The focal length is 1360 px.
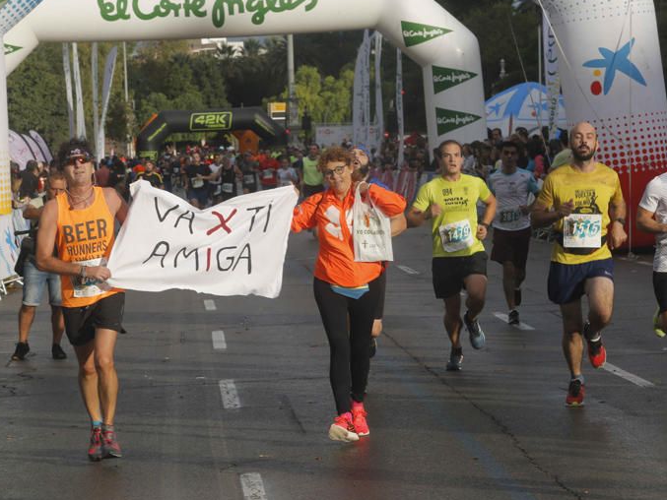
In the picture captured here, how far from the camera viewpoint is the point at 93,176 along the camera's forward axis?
8307 millimetres

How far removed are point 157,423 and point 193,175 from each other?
26174 millimetres

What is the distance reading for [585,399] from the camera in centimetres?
960

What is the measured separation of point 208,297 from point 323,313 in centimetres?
1000

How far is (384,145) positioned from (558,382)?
33.0m

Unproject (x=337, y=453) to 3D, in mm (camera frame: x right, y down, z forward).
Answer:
(23, 1197, 8035)

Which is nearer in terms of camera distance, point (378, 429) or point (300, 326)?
point (378, 429)

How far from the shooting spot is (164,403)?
10.0 m

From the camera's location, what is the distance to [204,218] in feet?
28.8

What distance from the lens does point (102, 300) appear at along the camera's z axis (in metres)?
7.99

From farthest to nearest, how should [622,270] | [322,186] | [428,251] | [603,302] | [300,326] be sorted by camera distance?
1. [322,186]
2. [428,251]
3. [622,270]
4. [300,326]
5. [603,302]

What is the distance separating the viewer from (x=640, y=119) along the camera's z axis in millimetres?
20925

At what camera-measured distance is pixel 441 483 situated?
717 cm

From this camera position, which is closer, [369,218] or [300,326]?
[369,218]

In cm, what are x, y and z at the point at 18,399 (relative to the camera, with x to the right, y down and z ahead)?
(-241, 114, 1043)

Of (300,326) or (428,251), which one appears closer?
(300,326)

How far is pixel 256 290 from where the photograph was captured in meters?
8.79

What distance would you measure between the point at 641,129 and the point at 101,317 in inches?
572

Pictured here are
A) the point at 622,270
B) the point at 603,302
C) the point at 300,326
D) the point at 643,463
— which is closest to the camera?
the point at 643,463

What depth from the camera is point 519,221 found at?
46.8ft

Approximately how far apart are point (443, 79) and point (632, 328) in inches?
567

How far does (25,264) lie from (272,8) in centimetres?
1323

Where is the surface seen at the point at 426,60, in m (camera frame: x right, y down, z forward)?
(1.83, -3.75, 27.01)
